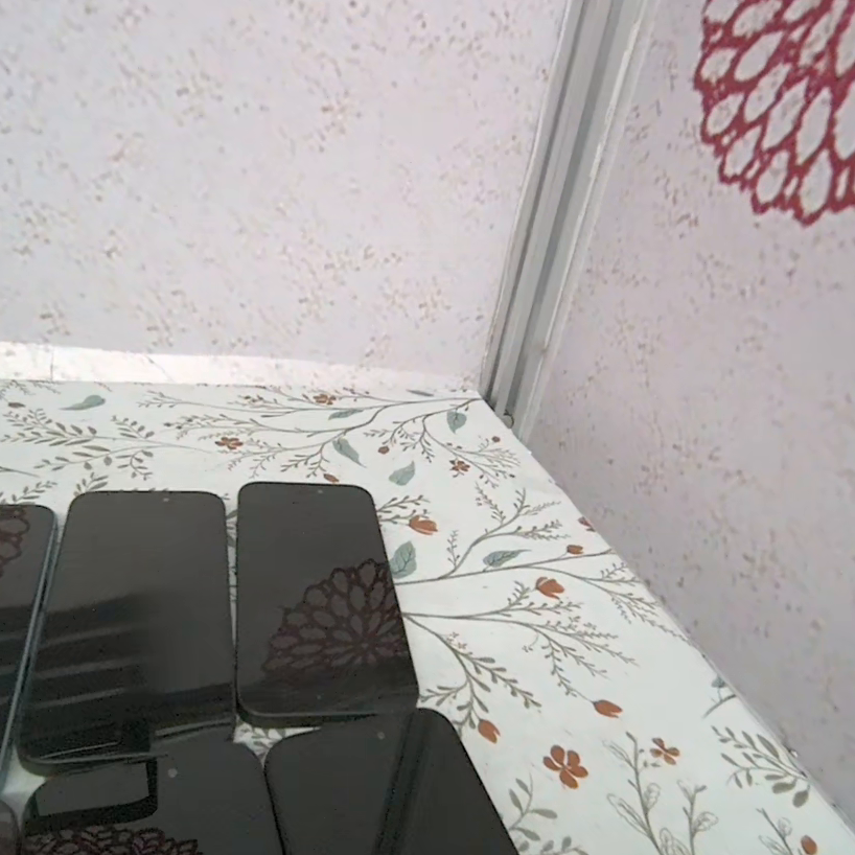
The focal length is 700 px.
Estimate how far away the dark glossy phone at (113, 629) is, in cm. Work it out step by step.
Real size ≈ 7.2 cm
Edges: (41, 632), (230, 626)
Size in the image = sqrt((230 - 41)^2 + (632 - 626)^2) = 189 px
Distance from the camera = focal length * real size / size in the image = 700 * 7.2 / 189 = 26.7 cm
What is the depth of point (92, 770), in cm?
22.6
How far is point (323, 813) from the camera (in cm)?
22.6
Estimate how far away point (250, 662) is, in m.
0.275
